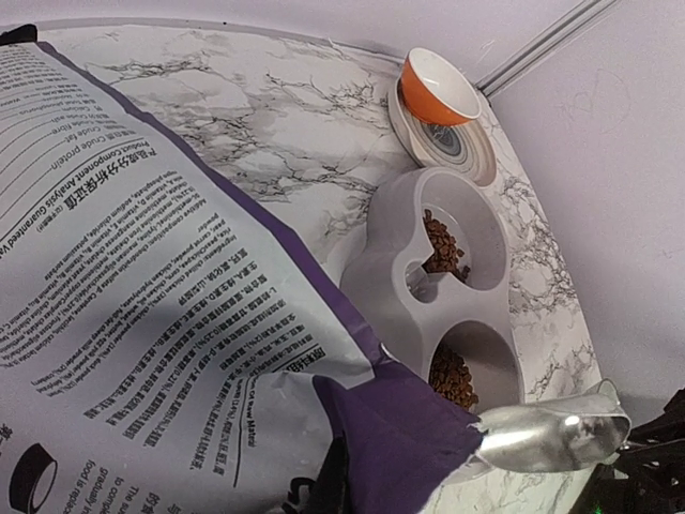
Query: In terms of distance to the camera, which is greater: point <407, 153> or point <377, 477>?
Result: point <407, 153>
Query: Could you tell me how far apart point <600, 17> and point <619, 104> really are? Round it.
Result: My estimate is 18 cm.
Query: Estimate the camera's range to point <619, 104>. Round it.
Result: It's about 48 cm away.
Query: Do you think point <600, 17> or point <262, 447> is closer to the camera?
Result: Point <262, 447> is closer to the camera.
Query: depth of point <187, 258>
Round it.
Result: That's 13 cm.
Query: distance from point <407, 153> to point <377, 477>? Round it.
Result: Roughly 38 cm.
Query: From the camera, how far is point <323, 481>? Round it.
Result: Estimated at 7 cm.
